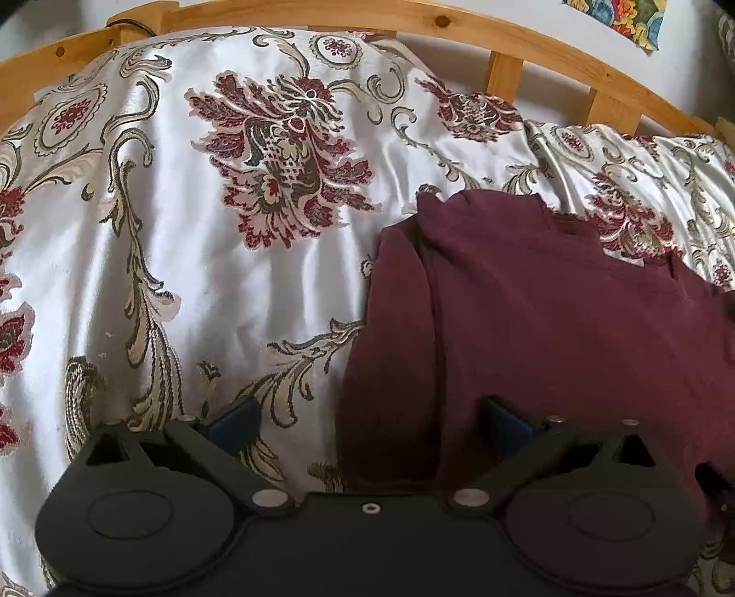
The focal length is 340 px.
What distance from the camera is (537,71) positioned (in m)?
0.38

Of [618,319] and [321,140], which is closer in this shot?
[618,319]

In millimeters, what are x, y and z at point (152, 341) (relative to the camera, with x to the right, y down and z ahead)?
(-96, 10, 128)

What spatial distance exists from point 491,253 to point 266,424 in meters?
0.17

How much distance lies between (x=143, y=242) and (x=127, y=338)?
52 mm

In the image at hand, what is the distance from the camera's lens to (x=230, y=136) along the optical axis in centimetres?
19.0

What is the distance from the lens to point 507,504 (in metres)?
0.06

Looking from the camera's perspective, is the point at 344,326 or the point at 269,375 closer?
the point at 269,375

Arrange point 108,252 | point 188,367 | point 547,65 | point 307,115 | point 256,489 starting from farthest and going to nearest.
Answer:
point 547,65 > point 307,115 > point 188,367 > point 108,252 > point 256,489

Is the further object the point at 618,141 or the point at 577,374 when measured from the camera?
the point at 618,141

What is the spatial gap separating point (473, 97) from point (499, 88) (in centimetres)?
6.4

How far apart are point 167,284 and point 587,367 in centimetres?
23.4

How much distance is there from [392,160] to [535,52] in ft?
1.07

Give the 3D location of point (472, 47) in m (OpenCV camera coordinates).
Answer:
(0.142, -0.387, 0.363)

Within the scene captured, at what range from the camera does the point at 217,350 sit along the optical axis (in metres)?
0.15

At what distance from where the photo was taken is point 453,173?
0.983ft

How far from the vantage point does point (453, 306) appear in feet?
0.62

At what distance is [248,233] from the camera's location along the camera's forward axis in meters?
0.18

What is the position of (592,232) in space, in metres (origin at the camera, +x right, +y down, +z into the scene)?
(0.200, -0.078, 0.260)

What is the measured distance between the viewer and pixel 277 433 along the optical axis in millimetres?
143

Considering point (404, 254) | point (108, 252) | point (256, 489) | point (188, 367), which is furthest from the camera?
point (404, 254)

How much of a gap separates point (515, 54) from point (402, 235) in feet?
1.29

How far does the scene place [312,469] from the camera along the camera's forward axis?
0.454ft
